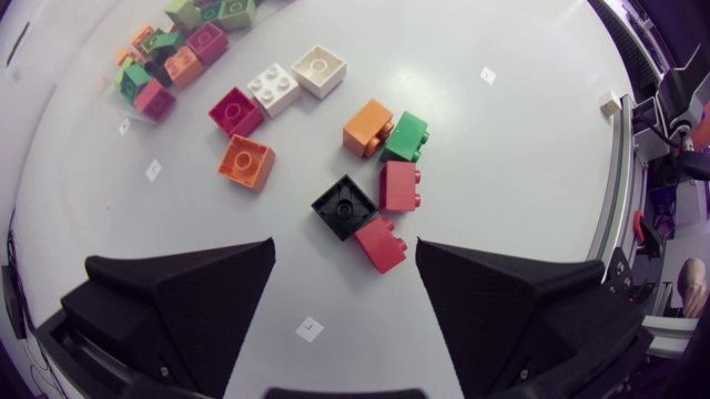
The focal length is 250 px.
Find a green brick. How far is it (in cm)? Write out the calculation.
Location: (407, 136)
Endpoints: (390, 134), (419, 148)
Size in pixels = √((419 − 390)² + (148 − 134)²) = 32 px
Real size ≈ 2.2 cm
Depth = focal length × real size / size in pixels = 250 × 2.2 / 32 = 17.2 cm
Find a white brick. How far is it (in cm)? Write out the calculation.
Location: (274, 89)
Endpoints: (258, 102), (291, 76)
Size in pixels = √((291 − 258)² + (102 − 76)²) = 42 px
Real size ≈ 3.2 cm
Depth = focal length × real size / size in pixels = 250 × 3.2 / 42 = 19.0 cm
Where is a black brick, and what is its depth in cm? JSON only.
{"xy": [345, 207], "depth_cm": 16.6}
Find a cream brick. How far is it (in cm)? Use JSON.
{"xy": [318, 69], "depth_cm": 19.0}
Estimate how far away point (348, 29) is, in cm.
21.6
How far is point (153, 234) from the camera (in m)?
0.178
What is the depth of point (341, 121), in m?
0.197
